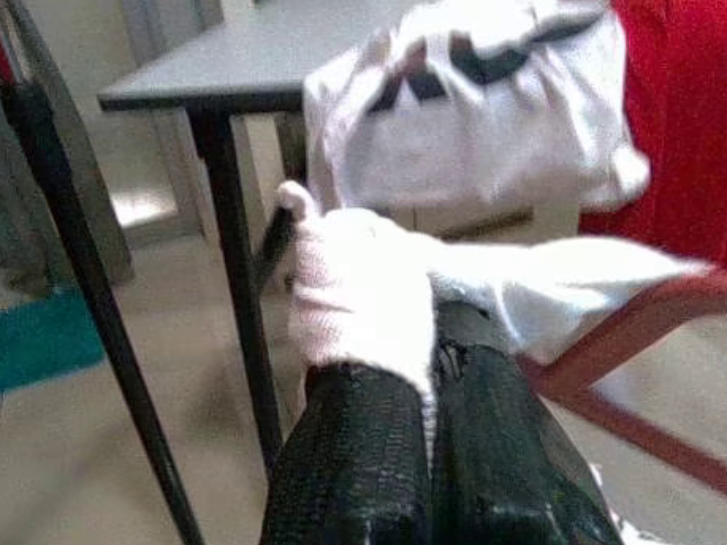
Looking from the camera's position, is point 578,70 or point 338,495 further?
point 578,70

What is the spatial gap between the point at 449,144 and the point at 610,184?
117 millimetres

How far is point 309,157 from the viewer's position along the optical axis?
1.691ft

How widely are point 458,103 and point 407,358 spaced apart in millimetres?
420

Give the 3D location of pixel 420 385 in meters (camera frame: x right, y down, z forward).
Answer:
(0.006, 0.013, 0.072)

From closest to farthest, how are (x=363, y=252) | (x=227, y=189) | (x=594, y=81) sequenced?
1. (x=363, y=252)
2. (x=594, y=81)
3. (x=227, y=189)

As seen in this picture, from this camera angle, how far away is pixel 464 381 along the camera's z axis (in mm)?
73

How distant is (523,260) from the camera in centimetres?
11.3

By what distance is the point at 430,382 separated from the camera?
0.242ft

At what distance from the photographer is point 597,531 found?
0.06 metres

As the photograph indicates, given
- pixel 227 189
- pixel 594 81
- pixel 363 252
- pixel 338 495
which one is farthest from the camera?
pixel 227 189

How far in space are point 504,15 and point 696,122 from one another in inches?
7.74

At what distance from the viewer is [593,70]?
17.02 inches

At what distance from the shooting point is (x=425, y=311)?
8.1cm

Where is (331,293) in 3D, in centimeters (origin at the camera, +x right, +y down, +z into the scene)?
(-0.4, 0.3, 7.7)

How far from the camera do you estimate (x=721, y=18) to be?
16.75 inches

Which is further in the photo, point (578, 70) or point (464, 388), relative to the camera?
point (578, 70)

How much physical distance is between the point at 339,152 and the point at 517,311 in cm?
41.0

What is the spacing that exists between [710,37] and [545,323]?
39.6 centimetres

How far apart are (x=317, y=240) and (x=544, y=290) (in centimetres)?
4.8

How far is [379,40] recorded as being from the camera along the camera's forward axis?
51.2 cm

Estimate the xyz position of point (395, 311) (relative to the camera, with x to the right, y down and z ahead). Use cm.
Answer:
(0.4, 0.5, 7.7)
